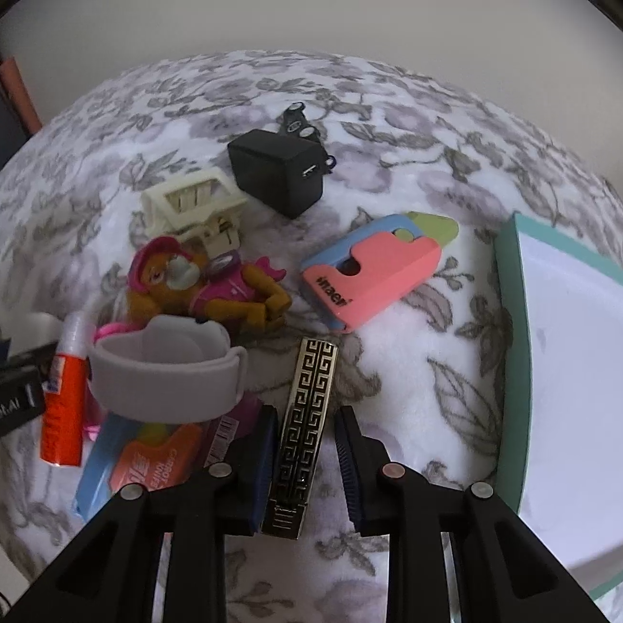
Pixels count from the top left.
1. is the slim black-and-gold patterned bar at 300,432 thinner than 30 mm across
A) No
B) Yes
B
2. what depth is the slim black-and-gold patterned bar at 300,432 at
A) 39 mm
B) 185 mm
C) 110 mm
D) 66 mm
C
